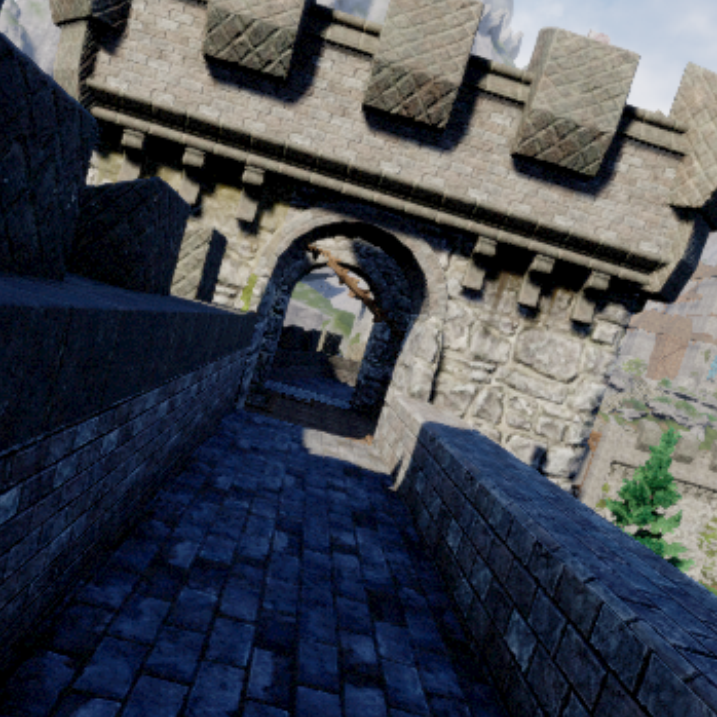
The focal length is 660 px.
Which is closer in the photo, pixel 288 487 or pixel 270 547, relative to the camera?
pixel 270 547

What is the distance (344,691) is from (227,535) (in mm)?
2104

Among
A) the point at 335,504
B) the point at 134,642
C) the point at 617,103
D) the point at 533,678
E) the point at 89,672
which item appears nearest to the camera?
the point at 89,672

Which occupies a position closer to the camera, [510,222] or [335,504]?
[335,504]

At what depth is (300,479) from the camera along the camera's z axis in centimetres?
789

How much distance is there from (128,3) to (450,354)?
754 cm

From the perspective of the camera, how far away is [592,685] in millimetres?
2983

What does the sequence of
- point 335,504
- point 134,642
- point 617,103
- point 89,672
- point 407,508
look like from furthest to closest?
1. point 617,103
2. point 407,508
3. point 335,504
4. point 134,642
5. point 89,672

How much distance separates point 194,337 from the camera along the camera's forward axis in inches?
217

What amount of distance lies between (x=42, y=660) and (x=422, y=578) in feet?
11.4

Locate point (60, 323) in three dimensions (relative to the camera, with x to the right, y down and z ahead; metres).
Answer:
(-1.14, -0.12, 2.47)

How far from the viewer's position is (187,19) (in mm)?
10604

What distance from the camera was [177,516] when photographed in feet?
17.7

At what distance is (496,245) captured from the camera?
11262 millimetres

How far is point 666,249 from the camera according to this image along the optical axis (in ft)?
37.2

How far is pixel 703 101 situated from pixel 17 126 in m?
11.2

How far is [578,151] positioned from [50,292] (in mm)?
9710

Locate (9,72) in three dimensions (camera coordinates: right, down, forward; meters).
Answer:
(-1.52, -1.22, 2.90)

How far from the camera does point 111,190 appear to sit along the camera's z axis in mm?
5659

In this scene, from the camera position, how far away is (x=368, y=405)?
63.8ft

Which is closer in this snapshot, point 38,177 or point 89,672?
point 89,672

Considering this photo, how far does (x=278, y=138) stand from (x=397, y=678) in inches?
351

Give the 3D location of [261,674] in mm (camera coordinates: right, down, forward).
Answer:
(-529, 1723, 3394)
